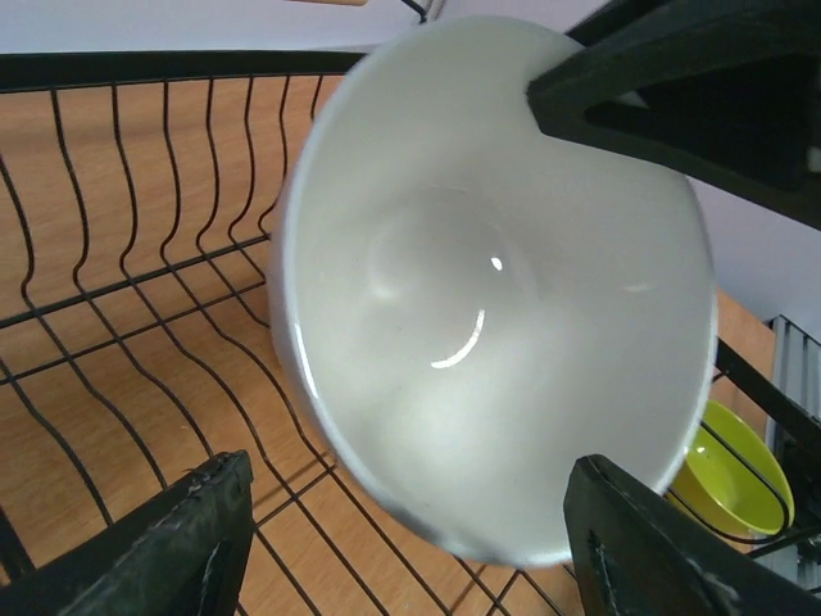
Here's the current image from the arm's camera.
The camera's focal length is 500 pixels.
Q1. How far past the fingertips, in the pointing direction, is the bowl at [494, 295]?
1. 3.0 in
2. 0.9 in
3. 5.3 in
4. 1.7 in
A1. 1

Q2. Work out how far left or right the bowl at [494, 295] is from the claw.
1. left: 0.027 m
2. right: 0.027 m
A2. 2

